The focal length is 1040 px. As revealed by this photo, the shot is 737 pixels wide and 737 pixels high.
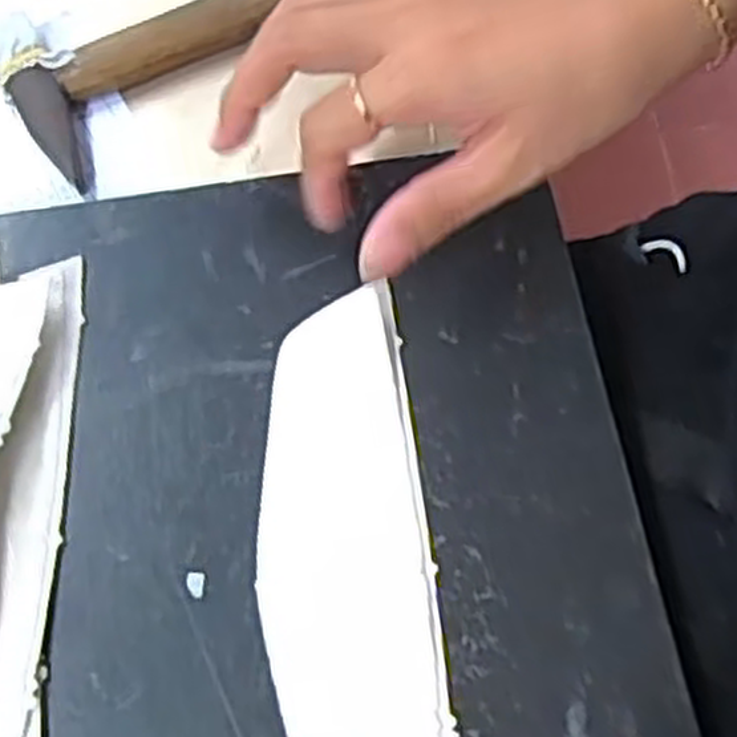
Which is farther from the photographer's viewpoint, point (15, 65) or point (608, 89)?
point (15, 65)

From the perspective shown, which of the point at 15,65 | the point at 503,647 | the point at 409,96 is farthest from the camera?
the point at 15,65

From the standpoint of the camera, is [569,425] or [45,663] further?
[569,425]

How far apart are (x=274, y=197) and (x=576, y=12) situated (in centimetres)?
12.8

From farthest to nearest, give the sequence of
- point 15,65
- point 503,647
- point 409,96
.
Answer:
point 15,65 → point 503,647 → point 409,96

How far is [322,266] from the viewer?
37.7 centimetres

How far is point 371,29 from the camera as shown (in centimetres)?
31.4

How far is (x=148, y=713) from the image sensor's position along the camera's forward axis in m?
0.334

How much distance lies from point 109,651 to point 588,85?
0.230 m

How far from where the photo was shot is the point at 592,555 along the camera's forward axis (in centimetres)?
35.6

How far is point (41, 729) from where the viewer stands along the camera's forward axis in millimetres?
327

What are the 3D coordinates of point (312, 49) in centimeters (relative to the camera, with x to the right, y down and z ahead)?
(-1.7, -9.9, 31.5)

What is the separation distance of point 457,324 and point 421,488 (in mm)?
59

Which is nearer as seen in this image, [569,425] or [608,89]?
[608,89]

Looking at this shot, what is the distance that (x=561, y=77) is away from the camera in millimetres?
312

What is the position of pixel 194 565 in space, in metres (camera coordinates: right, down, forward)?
(-0.058, 0.063, 0.347)

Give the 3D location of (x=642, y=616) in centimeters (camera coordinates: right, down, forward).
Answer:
(8.4, 7.6, 35.2)

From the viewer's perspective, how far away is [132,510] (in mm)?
350

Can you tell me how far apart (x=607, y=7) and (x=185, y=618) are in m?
0.233

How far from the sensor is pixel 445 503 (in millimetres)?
357

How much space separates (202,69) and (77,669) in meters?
0.236

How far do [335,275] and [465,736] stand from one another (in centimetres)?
15.4

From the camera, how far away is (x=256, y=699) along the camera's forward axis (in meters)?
0.339
